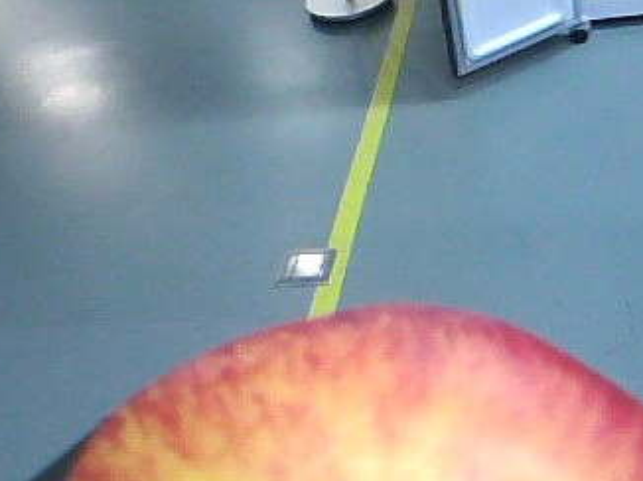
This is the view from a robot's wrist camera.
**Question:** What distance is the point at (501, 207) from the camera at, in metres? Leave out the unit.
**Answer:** 2.032

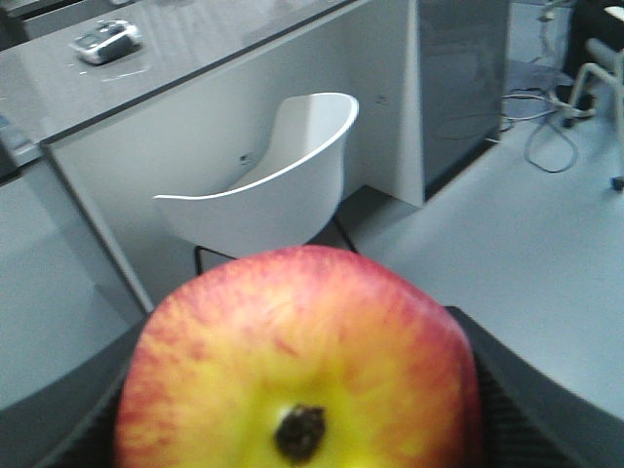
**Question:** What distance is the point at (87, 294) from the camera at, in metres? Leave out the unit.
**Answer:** 1.923

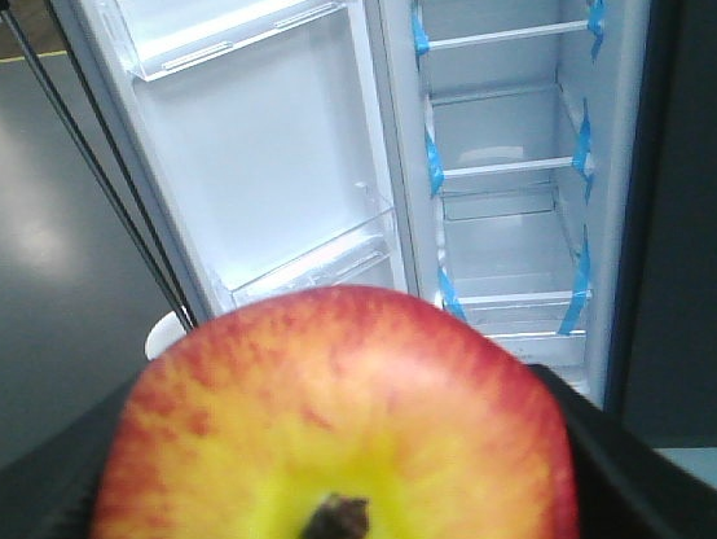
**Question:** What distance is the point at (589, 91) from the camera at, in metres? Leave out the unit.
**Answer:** 1.143

